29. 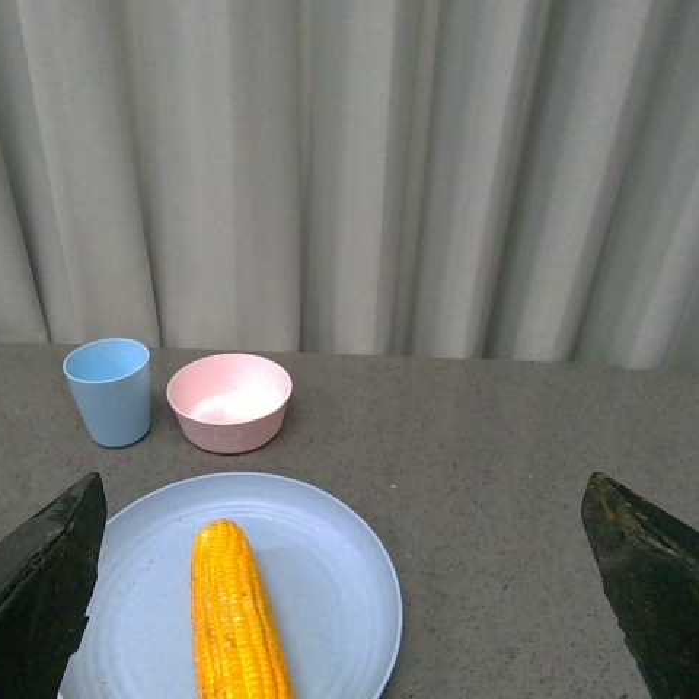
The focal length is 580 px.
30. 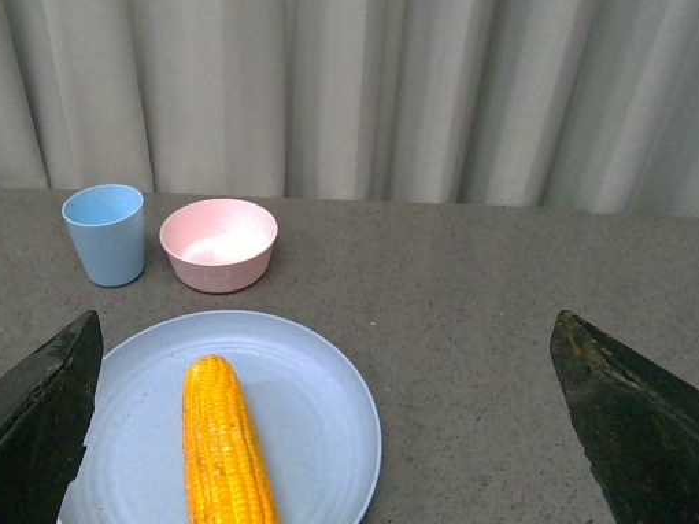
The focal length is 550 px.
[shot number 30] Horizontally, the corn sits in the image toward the left.
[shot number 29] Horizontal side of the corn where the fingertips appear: right
